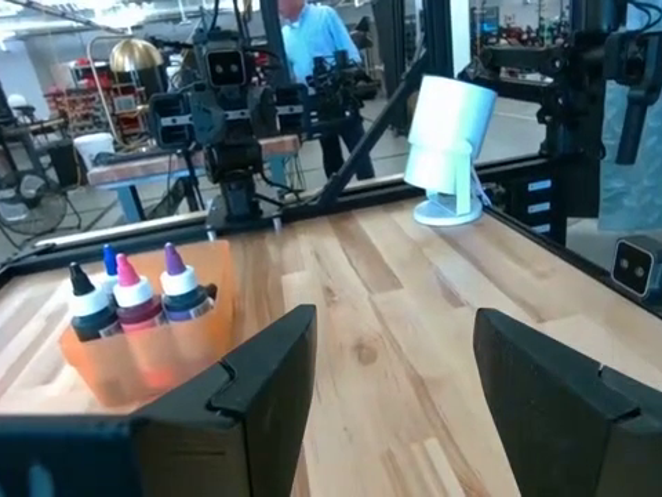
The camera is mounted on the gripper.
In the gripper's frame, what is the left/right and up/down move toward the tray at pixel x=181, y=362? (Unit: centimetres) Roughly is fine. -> left by 16 centimetres, then down by 16 centimetres
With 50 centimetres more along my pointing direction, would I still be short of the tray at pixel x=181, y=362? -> no
